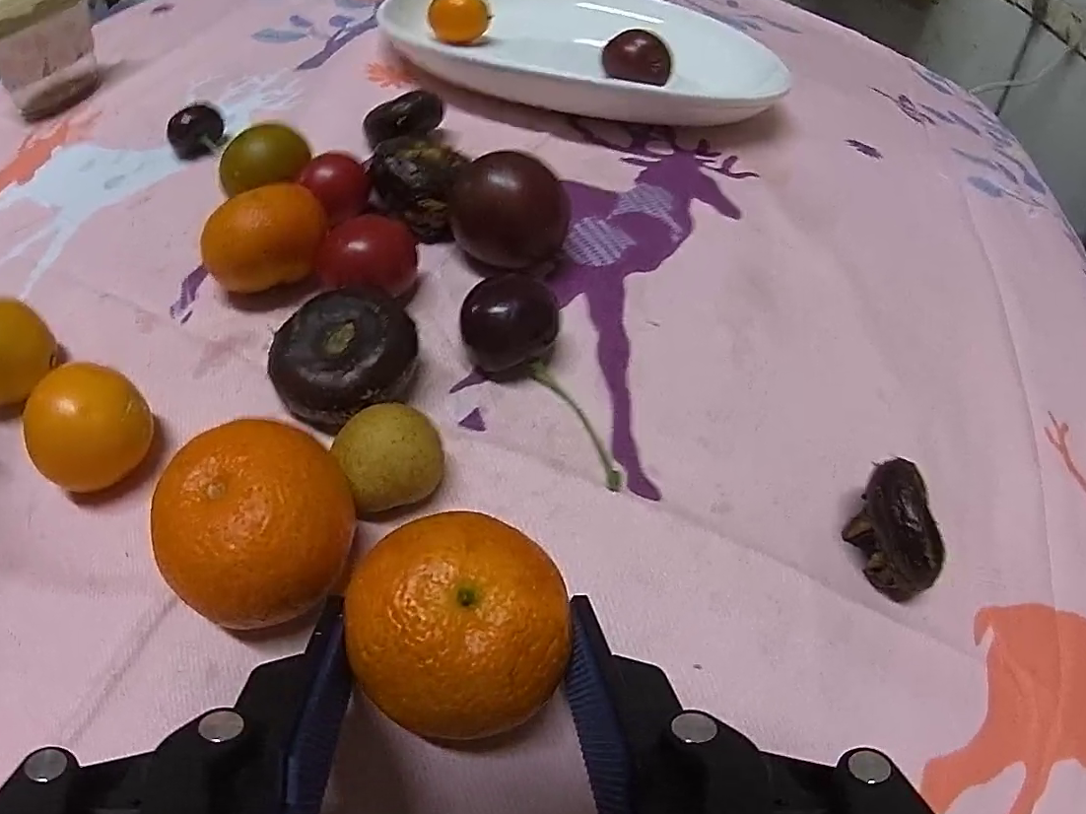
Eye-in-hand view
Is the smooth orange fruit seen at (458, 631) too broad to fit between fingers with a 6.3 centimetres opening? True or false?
False
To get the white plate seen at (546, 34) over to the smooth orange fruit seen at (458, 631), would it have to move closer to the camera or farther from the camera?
Closer
